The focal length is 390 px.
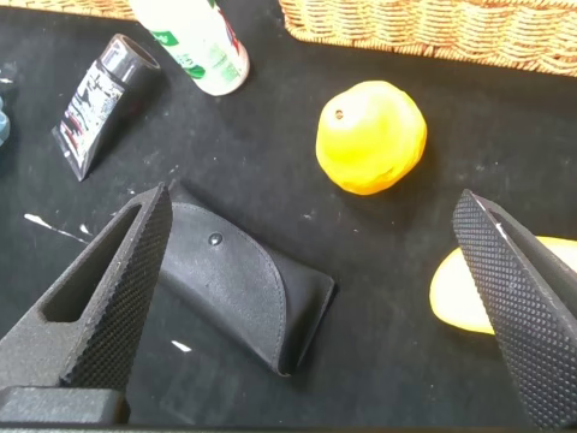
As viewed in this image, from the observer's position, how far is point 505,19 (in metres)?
0.235

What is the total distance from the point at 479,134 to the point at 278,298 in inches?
6.82

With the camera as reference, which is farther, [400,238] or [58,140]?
[58,140]

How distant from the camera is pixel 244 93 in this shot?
335 mm

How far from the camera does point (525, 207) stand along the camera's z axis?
24.3cm

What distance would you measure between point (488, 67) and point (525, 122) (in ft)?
0.156

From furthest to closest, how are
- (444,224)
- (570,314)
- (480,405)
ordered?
(444,224), (480,405), (570,314)

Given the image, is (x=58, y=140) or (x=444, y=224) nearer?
(x=444, y=224)

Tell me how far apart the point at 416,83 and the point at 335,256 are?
0.459 ft

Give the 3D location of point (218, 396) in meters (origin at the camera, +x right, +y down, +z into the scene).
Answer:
(-0.050, 0.128, 0.275)

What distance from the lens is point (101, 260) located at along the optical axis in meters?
0.093

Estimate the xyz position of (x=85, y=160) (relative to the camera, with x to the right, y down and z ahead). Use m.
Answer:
(-0.189, -0.052, 0.362)

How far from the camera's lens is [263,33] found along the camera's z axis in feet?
1.133

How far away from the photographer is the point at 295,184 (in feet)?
0.979

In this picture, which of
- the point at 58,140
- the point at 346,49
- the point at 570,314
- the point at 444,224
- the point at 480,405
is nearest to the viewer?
the point at 570,314

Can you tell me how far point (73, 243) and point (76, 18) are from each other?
0.266 meters

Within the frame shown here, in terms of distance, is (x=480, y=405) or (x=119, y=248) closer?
(x=119, y=248)

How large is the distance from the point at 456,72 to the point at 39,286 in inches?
15.46

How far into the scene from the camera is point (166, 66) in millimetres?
373

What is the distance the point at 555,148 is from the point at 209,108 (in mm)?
262

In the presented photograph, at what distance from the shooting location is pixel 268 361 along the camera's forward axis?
23.5 cm

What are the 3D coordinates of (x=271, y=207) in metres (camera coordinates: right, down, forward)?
(-0.013, -0.007, 0.300)

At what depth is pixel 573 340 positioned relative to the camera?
72mm
